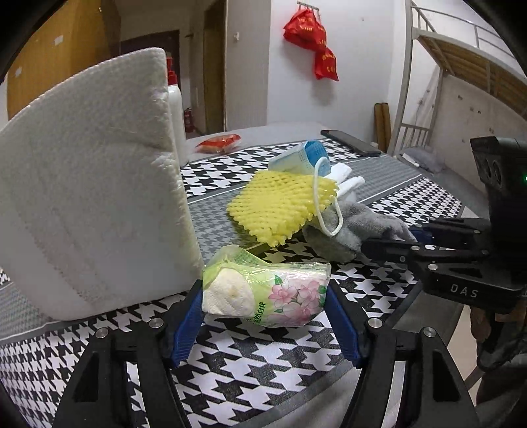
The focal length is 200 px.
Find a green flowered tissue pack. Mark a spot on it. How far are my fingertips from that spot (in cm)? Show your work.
Where the fingertips would meet: pixel (264, 282), depth ≈ 13.1 cm
Green flowered tissue pack: pixel (267, 293), depth ≈ 10.6 cm
Forward = object depth − fingertip depth = 10.6 − 13.1 = -2.5 cm
Right of the fingertips ≈ 0.1 cm
Down from the fingertips ≈ 0.0 cm
Total distance = √(forward² + right² + down²) = √((-2.5)² + 0.1² + 0.0²) = 2.5 cm
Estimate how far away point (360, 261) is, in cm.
17.9
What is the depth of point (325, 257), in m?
0.178
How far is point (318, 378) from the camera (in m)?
0.103
